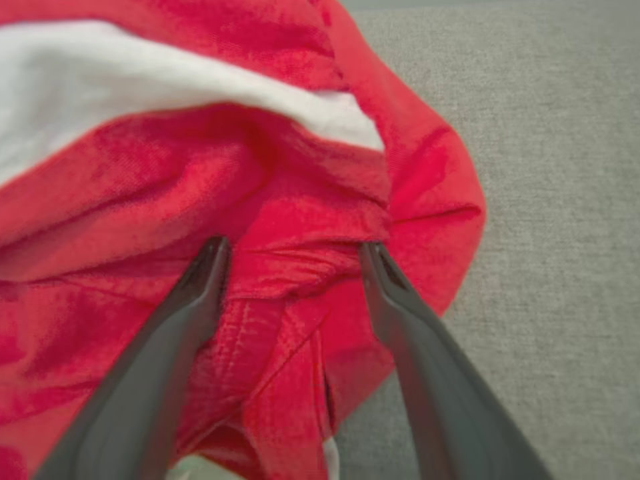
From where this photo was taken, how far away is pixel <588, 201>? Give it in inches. 4.5
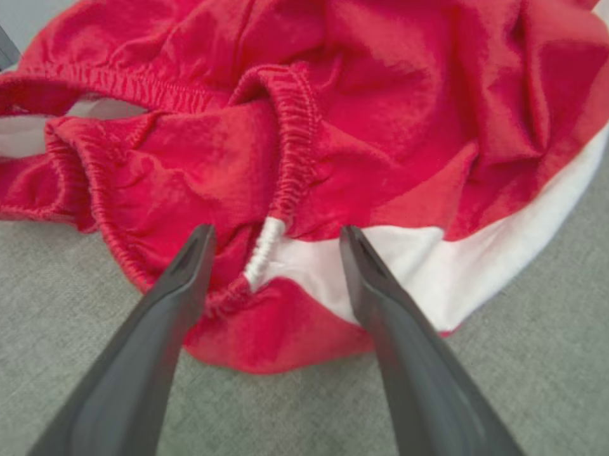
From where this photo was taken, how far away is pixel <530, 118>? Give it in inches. 4.7
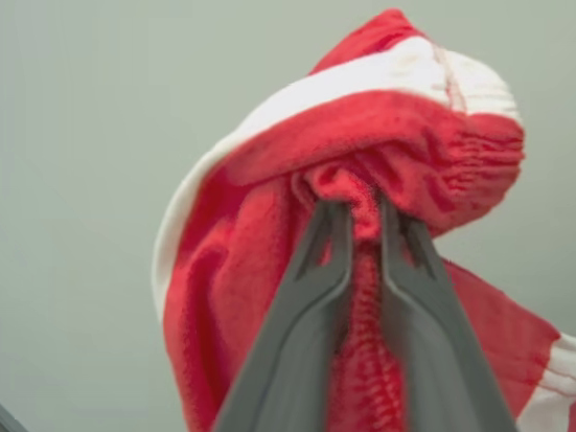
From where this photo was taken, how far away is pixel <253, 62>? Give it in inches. 19.1
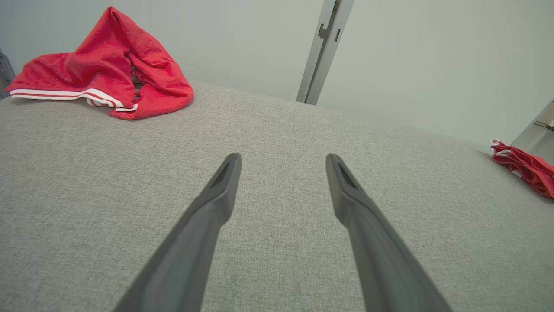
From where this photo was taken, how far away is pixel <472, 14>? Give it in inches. 23.8
